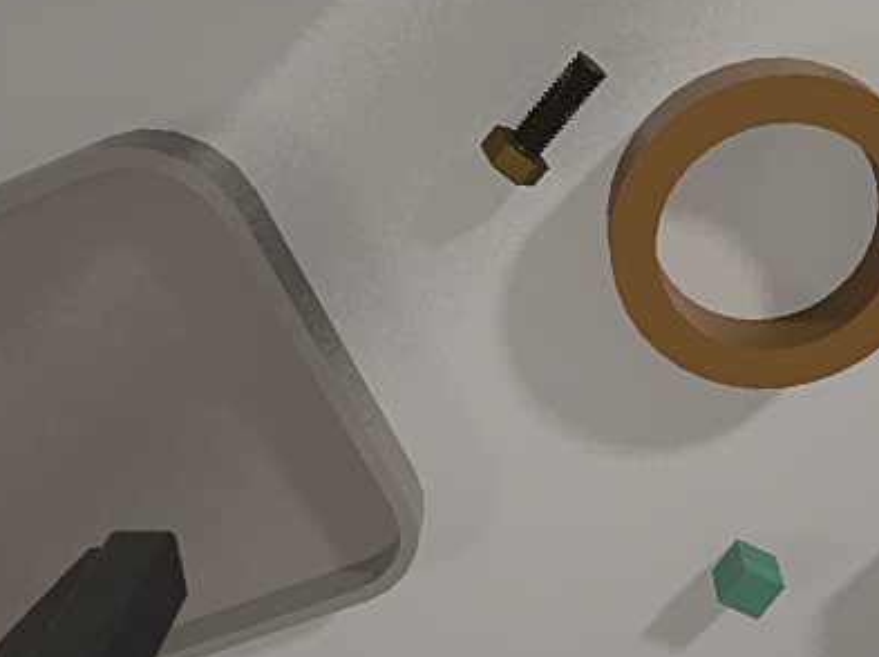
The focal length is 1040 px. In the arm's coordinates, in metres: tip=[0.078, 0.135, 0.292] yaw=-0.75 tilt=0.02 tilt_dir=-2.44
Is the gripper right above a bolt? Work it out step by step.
Bolt: pixel (542, 124)
Going straight down, the gripper lands at: (564, 61)
Error right in the image ≈ -0.007 m
Error up in the image ≈ -0.016 m
Image right, in the arm's axes = (cos(yaw), sin(yaw)) = (cos(-0.75), sin(-0.75)) = (0.732, -0.682)
Image up, in the arm's axes = (-sin(yaw), cos(yaw)) = (0.682, 0.732)
Move = error right × image right + error up × image up = -0.007 × (0.732, -0.682) + (-0.016) × (0.682, 0.732) = (-0.016, -0.007) m
Target = tip + move = (0.078, 0.135) + (-0.016, -0.007) = (0.062, 0.128) m
Distance to move = √((-0.016)² + (-0.007)²) = 0.017 m
Lined up (within 0.02 m)? 0.017 < 0.02, so yes
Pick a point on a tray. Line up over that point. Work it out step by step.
Tray: pixel (110, 414)
Going straight down, the gripper lands at: (564, 61)
Error right in the image ≈ -0.164 m
Error up in the image ≈ -0.123 m
Image right, in the arm's axes = (cos(yaw), sin(yaw)) = (cos(-0.75), sin(-0.75)) = (0.732, -0.682)
Image up, in the arm's axes = (-sin(yaw), cos(yaw)) = (0.682, 0.732)
Move = error right × image right + error up × image up = -0.164 × (0.732, -0.682) + (-0.123) × (0.682, 0.732) = (-0.204, 0.022) m
Target = tip + move = (0.078, 0.135) + (-0.204, 0.022) = (-0.126, 0.157) m
Distance to move = √((-0.204)² + 0.022²) = 0.205 m
Already lined up (within 0.02 m)? 0.205 ≥ 0.02, so no
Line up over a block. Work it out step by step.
Block: pixel (748, 579)
Going straight down, the gripper lands at: (564, 61)
Error right in the image ≈ 0.066 m
Error up in the image ≈ -0.190 m
Image right, in the arm's axes = (cos(yaw), sin(yaw)) = (cos(-0.75), sin(-0.75)) = (0.732, -0.682)
Image up, in the arm's axes = (-sin(yaw), cos(yaw)) = (0.682, 0.732)
Move = error right × image right + error up × image up = 0.066 × (0.732, -0.682) + (-0.190) × (0.682, 0.732) = (-0.081, -0.184) m
Target = tip + move = (0.078, 0.135) + (-0.081, -0.184) = (-0.003, -0.049) m
Distance to move = √((-0.081)² + (-0.184)²) = 0.201 m
Already lined up (within 0.02 m)? 0.201 ≥ 0.02, so no
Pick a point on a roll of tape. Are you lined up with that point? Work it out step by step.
Roll of tape: pixel (813, 327)
Going straight down, the gripper lands at: (564, 61)
Error right in the image ≈ 0.082 m
Error up in the image ≈ -0.086 m
Image right, in the arm's axes = (cos(yaw), sin(yaw)) = (cos(-0.75), sin(-0.75)) = (0.732, -0.682)
Image up, in the arm's axes = (-sin(yaw), cos(yaw)) = (0.682, 0.732)
Move = error right × image right + error up × image up = 0.082 × (0.732, -0.682) + (-0.086) × (0.682, 0.732) = (0.001, -0.119) m
Target = tip + move = (0.078, 0.135) + (0.001, -0.119) = (0.079, 0.016) m
Distance to move = √(0.001² + (-0.119)²) = 0.119 m
Lined up (within 0.02 m)? 0.119 ≥ 0.02, so no
